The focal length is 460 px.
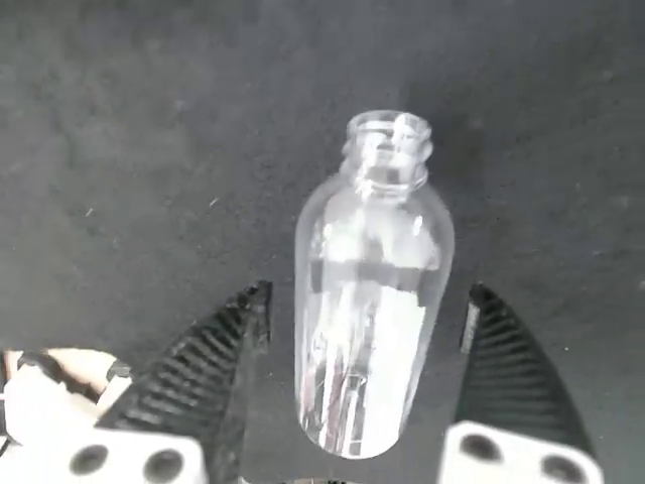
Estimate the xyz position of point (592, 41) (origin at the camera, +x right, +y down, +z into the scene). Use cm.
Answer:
(6.2, -4.4, 10.4)

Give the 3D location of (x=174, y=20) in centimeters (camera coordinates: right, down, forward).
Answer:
(-3.8, -5.7, 12.2)

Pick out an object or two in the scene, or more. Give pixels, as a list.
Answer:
- clear bottle (372, 292)

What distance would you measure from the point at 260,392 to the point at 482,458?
0.502 ft

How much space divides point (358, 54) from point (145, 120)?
0.225 feet

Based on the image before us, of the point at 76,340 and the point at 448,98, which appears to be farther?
the point at 76,340

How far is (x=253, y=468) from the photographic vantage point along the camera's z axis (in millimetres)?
257

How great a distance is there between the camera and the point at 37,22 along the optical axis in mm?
130

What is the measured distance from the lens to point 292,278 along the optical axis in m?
0.166

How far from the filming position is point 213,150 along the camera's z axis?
0.468ft

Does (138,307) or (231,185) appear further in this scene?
(138,307)

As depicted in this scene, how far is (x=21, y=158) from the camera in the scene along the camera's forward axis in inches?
6.36

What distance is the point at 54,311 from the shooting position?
21.1 centimetres

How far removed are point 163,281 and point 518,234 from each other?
0.131 m

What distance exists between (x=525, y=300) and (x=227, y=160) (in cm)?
10.6

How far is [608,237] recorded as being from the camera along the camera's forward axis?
13.1 centimetres

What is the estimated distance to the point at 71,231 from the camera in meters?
0.178

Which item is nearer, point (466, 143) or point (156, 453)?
point (156, 453)
